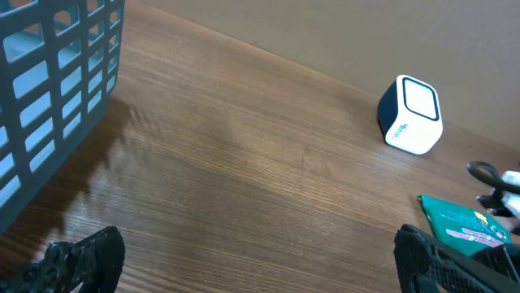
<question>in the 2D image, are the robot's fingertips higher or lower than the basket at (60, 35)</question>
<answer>The robot's fingertips are lower in the 2D image.</answer>
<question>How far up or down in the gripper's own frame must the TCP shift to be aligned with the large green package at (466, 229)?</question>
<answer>It's 7.0 in down in the gripper's frame.</answer>
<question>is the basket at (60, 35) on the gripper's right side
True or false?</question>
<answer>False</answer>
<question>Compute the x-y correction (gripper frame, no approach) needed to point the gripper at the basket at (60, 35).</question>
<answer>Shift 4.8 in left and 2.5 in up.</answer>
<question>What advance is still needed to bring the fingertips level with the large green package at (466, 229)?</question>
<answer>Around 7.6 in to go.</answer>
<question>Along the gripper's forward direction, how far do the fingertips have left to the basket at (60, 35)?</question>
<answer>It's 4.0 in.</answer>
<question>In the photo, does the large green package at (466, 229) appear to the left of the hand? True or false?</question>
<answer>False</answer>
